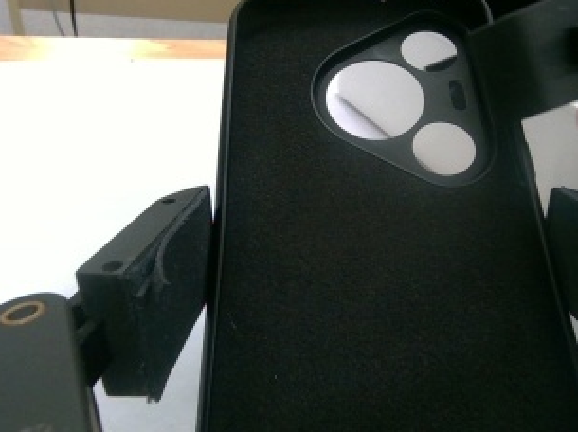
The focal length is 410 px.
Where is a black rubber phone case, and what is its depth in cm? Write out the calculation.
Pixel: (389, 324)
Edges: (216, 209), (539, 209)
Apparent size = 539 - 216 = 323 px
Actual size ≈ 7.4 cm
Distance = focal length × actual size / apparent size = 410 × 7.4 / 323 = 9.4 cm
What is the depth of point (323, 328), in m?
0.085
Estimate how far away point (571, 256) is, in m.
0.085
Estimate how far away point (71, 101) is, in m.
0.278
